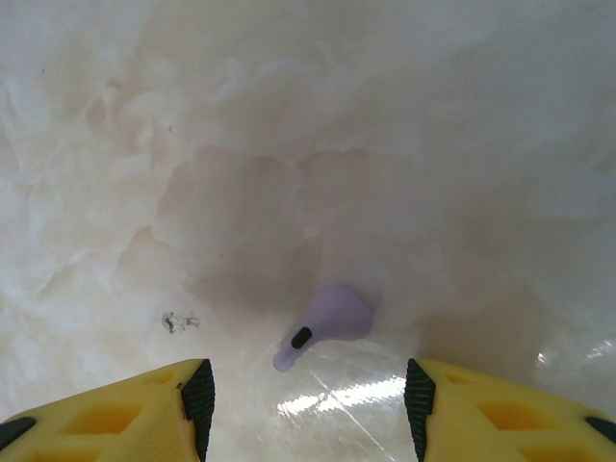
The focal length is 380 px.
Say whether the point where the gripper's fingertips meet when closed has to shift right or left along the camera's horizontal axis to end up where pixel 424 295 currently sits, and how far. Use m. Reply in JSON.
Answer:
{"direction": "right", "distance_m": 0.028}

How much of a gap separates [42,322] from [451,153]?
5.90 inches

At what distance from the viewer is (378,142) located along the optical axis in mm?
90

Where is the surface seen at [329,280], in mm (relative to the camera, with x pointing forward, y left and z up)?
(100, -6, -12)

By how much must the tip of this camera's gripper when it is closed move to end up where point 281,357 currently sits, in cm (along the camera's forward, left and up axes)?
(1.6, 0.8, 0.0)

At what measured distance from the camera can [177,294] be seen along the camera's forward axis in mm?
117

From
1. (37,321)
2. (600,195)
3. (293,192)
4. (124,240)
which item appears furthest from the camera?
(37,321)

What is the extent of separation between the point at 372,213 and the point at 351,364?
0.137 feet

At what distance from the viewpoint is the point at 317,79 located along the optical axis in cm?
9.1

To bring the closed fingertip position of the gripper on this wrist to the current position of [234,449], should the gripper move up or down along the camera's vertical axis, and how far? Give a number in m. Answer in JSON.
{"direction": "down", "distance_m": 0.034}

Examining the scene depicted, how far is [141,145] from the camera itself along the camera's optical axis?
0.363 ft

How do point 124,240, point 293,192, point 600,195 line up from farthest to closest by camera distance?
point 124,240
point 293,192
point 600,195

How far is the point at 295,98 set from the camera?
0.094 metres

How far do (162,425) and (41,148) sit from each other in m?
0.105

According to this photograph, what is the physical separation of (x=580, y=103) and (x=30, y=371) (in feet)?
0.639

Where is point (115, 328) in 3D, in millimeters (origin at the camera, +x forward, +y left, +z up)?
(128, 66, -32)

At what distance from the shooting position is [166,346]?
0.122 metres

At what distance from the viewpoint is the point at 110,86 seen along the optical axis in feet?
0.361

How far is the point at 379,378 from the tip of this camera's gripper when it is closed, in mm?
20

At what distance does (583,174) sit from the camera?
0.078 meters

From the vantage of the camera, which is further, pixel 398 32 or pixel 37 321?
pixel 37 321

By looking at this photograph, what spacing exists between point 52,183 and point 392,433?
0.131m

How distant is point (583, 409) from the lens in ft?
0.214

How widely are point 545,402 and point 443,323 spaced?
0.094 feet

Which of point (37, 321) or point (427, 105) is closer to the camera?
point (427, 105)

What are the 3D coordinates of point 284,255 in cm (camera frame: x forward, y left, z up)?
(10.3, 0.6, -0.6)
